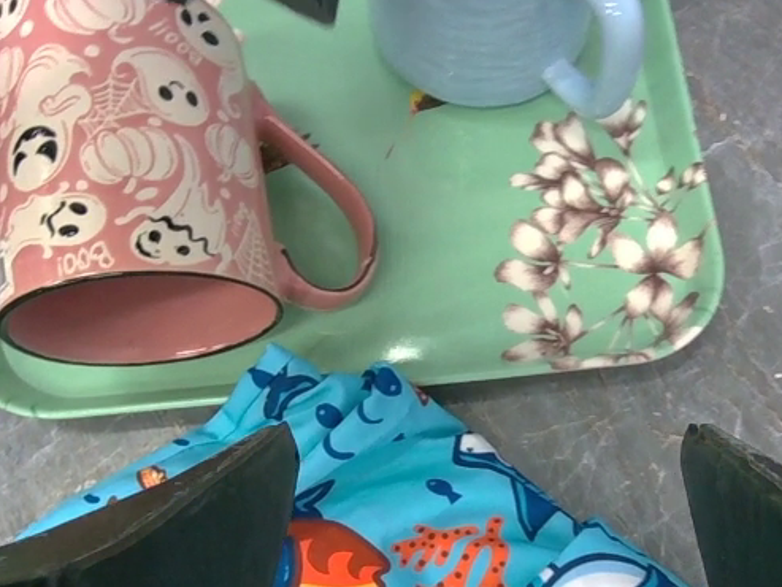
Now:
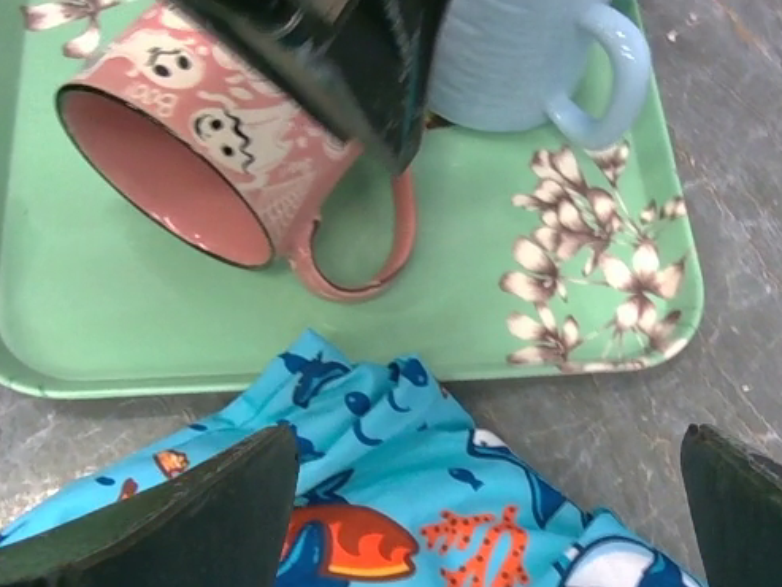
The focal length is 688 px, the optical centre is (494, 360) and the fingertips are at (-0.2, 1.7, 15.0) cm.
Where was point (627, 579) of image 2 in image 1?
out of view
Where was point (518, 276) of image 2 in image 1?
[515, 264]
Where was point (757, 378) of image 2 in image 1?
out of view
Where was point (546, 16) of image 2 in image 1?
out of view
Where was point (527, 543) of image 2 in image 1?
[508, 558]
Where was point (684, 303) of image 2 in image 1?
[702, 284]
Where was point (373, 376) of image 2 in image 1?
[343, 387]
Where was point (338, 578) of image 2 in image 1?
out of view
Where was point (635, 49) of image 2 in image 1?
[621, 4]
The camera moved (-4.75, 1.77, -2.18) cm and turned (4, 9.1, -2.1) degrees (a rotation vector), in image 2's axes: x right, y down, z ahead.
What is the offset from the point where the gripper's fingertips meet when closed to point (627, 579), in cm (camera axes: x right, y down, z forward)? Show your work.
Same point in image 1: out of view, so can't triangulate
Depth ≈ 23.6 cm
Right of the camera = (x - centre x) · depth / focal length = (627 - 494) · 23.6 / 688 = 4.6 cm
Down from the camera = (y - centre y) · depth / focal length = (579 - 360) · 23.6 / 688 = 7.5 cm
Offset = (right, down, depth) - fingertips = (4.6, 7.5, 23.6) - (-0.2, 1.7, 15.0) = (4.8, 5.8, 8.6) cm
Would closing now pinch that exact spot? no
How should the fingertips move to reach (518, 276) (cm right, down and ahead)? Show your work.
Same point in image 1: (515, 264)
Lens distortion: small
Corrected for the turn = (515, 264) rotated by (-4, -9.1, 2.1) degrees = (408, 311)
Parallax in x = 408 - 518 = -110 px
Pixels from centre = 408 - 494 = -86 px
Depth = (focal length · move right - pixels from centre · move ahead) / parallax = (688 · (-4.75) - (-86) · (-2.18)) / (-110) = (-3268 - 187.48) / (-110) = -3455.48 / (-110) = 31.4 cm
Right of the camera = (x - centre x) · depth / focal length = (518 - 494) · 31.4 / 688 = 1.1 cm
Down from the camera = (y - centre y) · depth / focal length = (276 - 360) · 31.4 / 688 = -3.8 cm
Offset = (right, down, depth) - fingertips = (1.1, -3.8, 31.4) - (-0.2, 1.7, 15.0) = (1.3, -5.5, 16.4) cm
Would closing now pinch that exact spot? no
